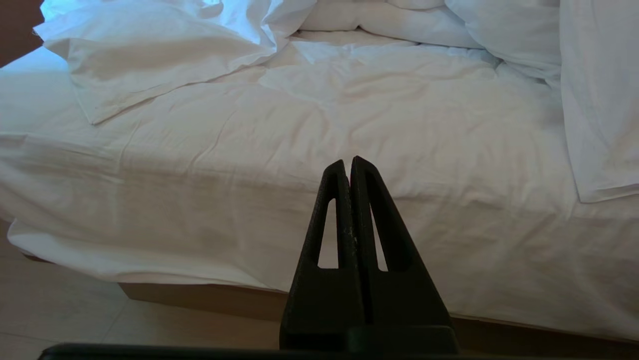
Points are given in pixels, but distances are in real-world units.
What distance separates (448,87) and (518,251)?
298 millimetres

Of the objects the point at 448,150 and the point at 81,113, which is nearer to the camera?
the point at 448,150

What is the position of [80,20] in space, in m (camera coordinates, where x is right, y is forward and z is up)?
(-0.434, 0.591, 0.298)

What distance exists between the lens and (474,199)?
40.9 cm

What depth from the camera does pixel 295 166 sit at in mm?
432

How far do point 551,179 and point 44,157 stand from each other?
28.45 inches

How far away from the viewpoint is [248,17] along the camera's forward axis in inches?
26.82

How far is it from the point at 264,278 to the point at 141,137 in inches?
11.20

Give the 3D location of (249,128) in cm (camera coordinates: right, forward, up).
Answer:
(-9.8, 46.5, 7.9)

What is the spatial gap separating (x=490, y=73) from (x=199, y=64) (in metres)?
0.548

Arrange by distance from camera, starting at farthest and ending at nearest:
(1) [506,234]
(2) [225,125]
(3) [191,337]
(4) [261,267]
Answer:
(3) [191,337], (4) [261,267], (2) [225,125], (1) [506,234]

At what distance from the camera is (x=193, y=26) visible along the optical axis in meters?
0.618

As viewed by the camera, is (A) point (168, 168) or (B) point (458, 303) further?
(B) point (458, 303)

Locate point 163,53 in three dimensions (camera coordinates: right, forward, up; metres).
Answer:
(-0.273, 0.572, 0.229)

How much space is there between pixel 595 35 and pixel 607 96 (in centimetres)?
10.4

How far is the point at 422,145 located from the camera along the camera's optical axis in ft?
1.437

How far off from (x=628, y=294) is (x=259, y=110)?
1.867ft

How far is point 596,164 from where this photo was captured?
394 mm

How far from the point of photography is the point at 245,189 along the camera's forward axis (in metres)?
0.449

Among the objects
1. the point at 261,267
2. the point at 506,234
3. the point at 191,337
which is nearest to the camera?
the point at 506,234

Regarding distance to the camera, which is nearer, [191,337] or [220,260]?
[220,260]

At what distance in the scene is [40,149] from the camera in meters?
0.492

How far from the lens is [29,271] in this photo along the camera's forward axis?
0.924 meters
